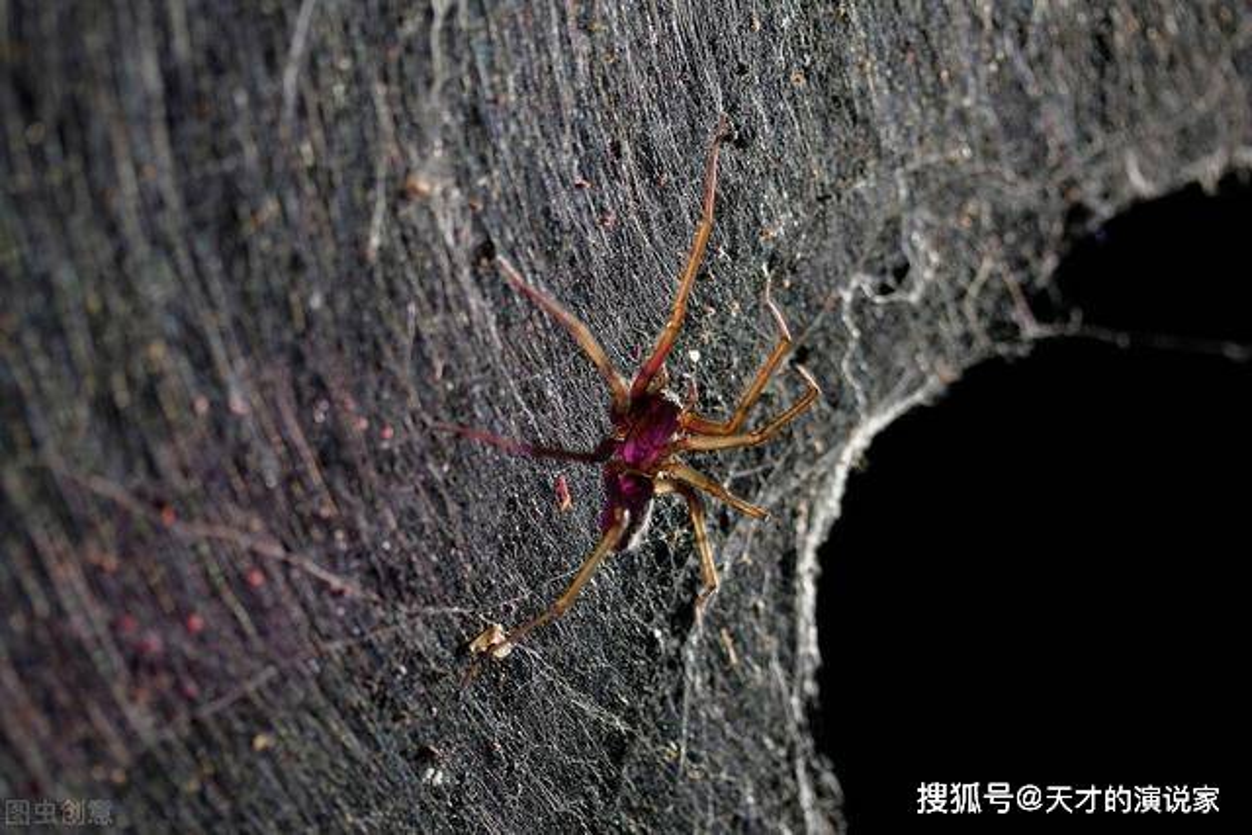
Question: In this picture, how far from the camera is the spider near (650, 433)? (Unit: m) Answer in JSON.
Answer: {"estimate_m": 0.11}

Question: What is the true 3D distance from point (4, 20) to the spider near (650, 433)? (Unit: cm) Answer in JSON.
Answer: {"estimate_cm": 5}

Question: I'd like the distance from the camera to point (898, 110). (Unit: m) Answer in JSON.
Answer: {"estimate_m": 0.12}

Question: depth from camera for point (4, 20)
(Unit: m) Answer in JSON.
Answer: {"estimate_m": 0.07}

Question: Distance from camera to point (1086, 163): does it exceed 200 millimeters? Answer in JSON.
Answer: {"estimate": false}

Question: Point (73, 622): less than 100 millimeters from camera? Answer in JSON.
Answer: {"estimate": true}

